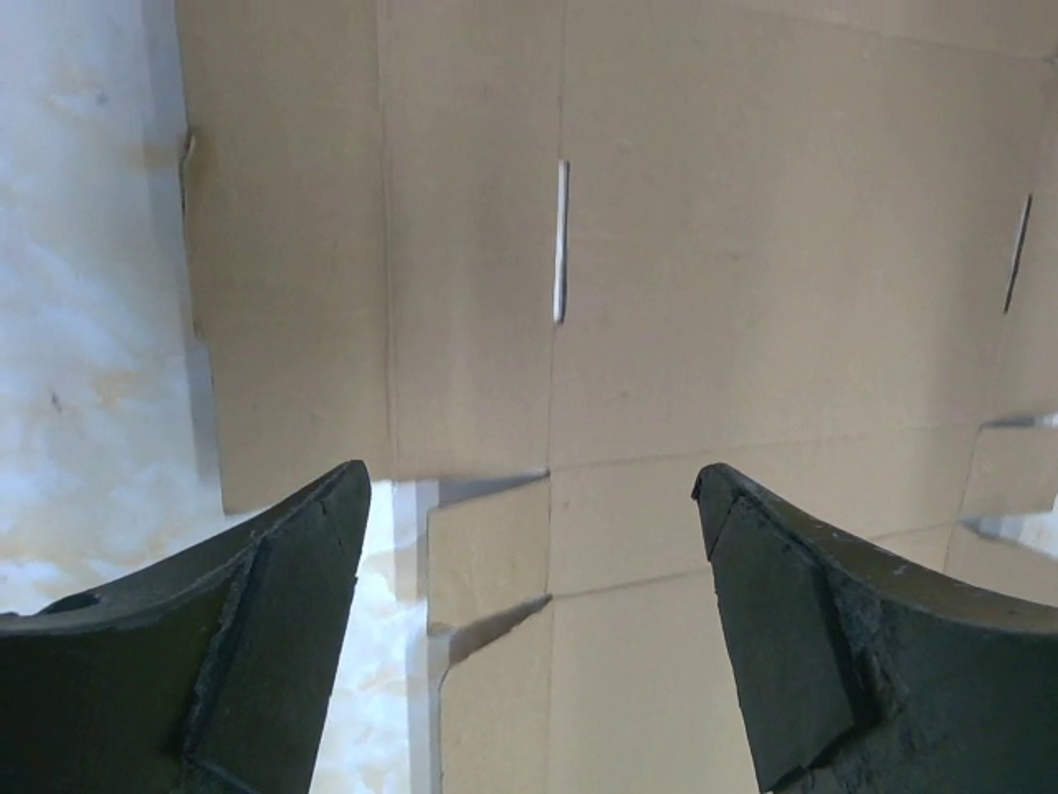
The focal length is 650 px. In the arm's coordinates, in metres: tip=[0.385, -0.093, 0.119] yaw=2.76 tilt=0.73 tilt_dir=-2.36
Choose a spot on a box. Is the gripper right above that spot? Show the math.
Box: pixel (604, 248)
Spot straight below the gripper: (454, 397)
Error right in the image ≈ 0.060 m
Error up in the image ≈ 0.054 m
Image right, in the arm's axes = (cos(yaw), sin(yaw)) = (cos(2.76), sin(2.76)) = (-0.928, 0.372)
Image up, in the arm's axes = (-sin(yaw), cos(yaw)) = (-0.372, -0.928)
Move = error right × image right + error up × image up = 0.060 × (-0.928, 0.372) + 0.054 × (-0.372, -0.928) = (-0.076, -0.028) m
New position = tip + move = (0.385, -0.093) + (-0.076, -0.028) = (0.309, -0.121) m
Distance to move = √((-0.076)² + (-0.028)²) = 0.081 m
Lined up (within 0.02 m)? 0.081 ≥ 0.02, so no
